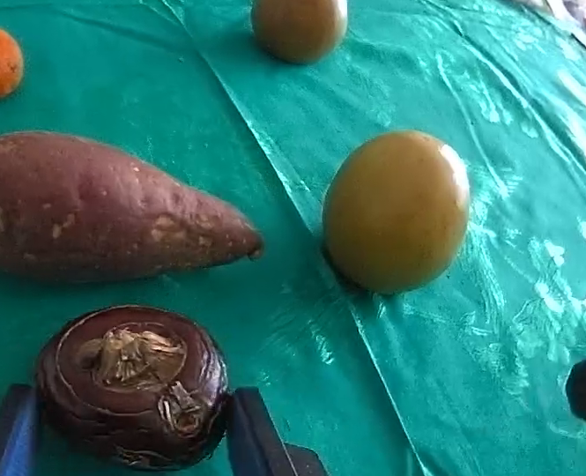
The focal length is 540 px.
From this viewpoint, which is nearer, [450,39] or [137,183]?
[137,183]

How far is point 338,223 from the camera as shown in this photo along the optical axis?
0.169 meters

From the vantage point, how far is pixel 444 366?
175 millimetres

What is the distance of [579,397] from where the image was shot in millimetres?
140

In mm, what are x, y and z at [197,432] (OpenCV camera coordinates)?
(-18, 40, 107)

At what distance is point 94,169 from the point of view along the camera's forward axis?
0.126 metres

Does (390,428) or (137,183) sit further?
(390,428)

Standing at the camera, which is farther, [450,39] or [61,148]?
[450,39]

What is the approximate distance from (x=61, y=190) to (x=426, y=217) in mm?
103

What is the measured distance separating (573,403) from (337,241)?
9.0cm

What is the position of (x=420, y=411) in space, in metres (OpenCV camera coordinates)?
(0.042, 0.051, 0.160)

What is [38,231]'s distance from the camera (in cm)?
12.0

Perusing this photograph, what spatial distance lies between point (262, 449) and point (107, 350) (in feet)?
0.131

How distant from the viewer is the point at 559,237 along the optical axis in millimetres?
256

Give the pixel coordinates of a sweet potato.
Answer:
(81, 207)

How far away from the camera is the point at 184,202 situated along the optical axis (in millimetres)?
140

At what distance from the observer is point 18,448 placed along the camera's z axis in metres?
0.087

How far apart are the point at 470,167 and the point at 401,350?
0.414 feet

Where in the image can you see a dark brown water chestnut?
(134, 388)
